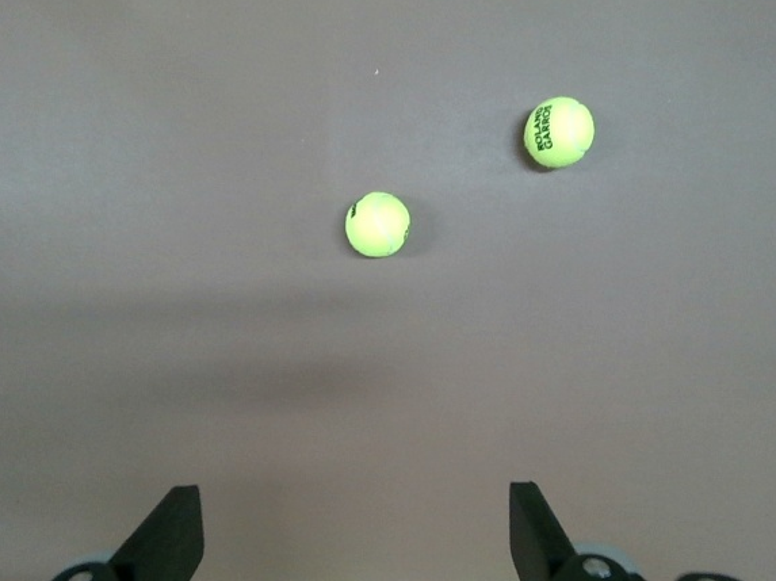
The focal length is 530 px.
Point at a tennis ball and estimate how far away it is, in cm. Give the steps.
Position in the image: (559, 129)
Opposite edges: (534, 157), (585, 107)
Span in the image = √((585 − 534)² + (157 − 107)²) = 71 px
Real span ≈ 6.7 cm
Distance = focal length × real span ÷ span in the image = 530 × 6.7 ÷ 71 = 50.0 cm
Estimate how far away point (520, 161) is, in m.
0.574
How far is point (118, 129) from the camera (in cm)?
57.7
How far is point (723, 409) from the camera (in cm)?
61.4
